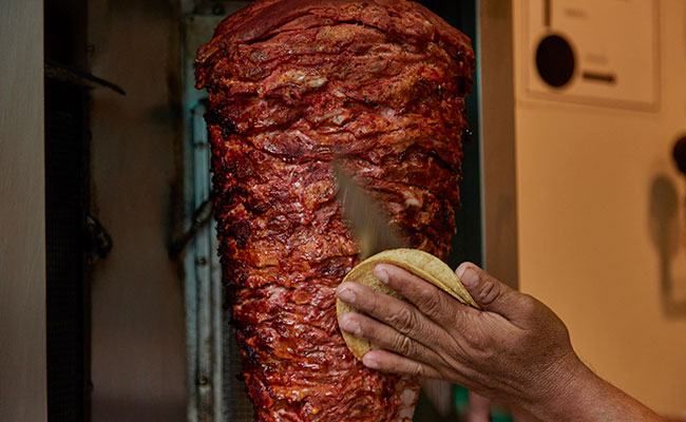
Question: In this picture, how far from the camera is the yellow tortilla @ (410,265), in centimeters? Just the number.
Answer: 79.0

